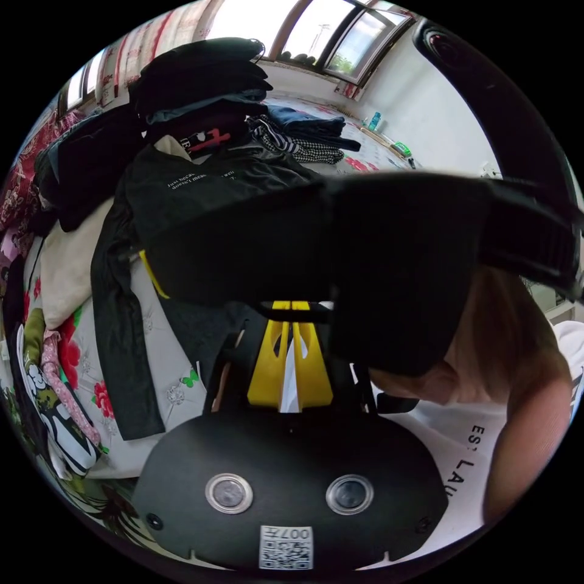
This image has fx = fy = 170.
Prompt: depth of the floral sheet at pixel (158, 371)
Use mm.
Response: 246 millimetres.

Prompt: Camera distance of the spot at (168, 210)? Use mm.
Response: 294 millimetres.

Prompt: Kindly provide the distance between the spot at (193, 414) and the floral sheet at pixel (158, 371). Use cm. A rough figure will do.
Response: 10 centimetres.

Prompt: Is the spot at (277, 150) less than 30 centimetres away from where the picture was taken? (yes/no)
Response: No.

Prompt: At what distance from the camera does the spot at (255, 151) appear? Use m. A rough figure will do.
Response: 0.49 metres.

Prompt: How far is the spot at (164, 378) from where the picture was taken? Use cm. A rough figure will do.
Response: 25 centimetres.

